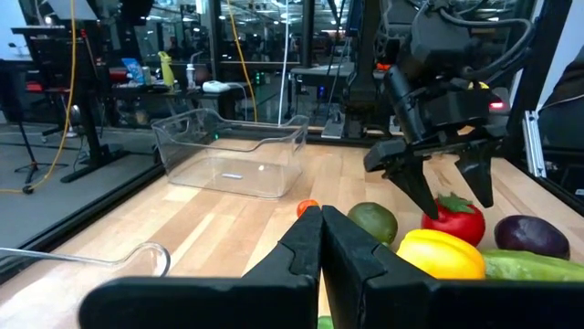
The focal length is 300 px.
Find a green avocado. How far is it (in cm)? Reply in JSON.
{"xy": [373, 222], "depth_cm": 36.1}
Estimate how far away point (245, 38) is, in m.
2.976
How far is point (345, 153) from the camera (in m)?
0.704
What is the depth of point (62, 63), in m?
2.071
